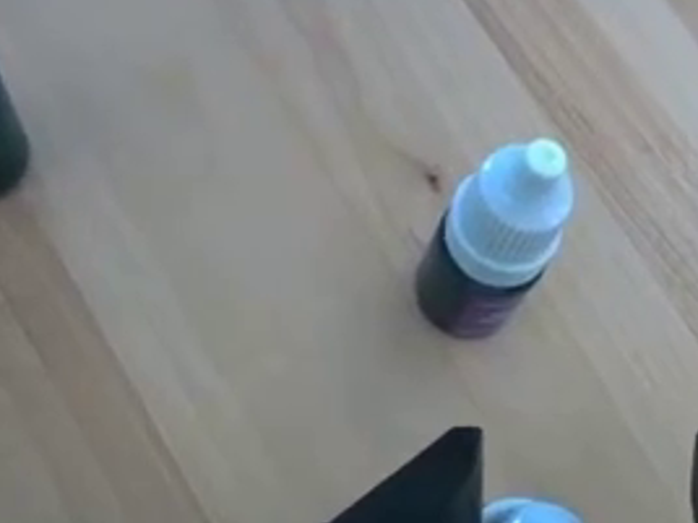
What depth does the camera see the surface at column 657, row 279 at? The camera depth at the surface at column 657, row 279 is 6.4 in.
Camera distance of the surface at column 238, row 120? The camera is separated from the surface at column 238, row 120 by 6.5 in.
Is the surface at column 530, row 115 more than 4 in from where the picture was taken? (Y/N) Y
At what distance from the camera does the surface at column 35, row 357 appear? The surface at column 35, row 357 appears at a camera distance of 5.6 in.
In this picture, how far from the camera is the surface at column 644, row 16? The camera depth at the surface at column 644, row 16 is 7.4 in.
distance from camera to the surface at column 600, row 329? Measured from the camera, the surface at column 600, row 329 is 6.2 in away.
